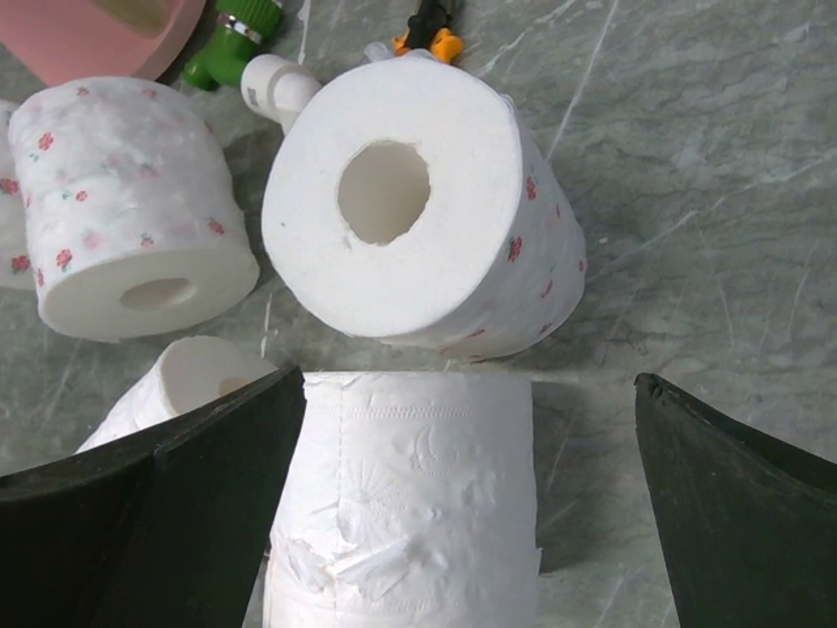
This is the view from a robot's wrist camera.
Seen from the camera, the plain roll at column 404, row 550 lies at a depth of 0.198 m.
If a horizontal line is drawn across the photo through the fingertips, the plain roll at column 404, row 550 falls below it.
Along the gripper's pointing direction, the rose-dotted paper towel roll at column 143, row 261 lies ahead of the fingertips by 0.124 m.
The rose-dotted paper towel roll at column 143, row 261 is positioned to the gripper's left.
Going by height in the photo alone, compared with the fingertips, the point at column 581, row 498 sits lower.
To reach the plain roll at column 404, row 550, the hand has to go left.
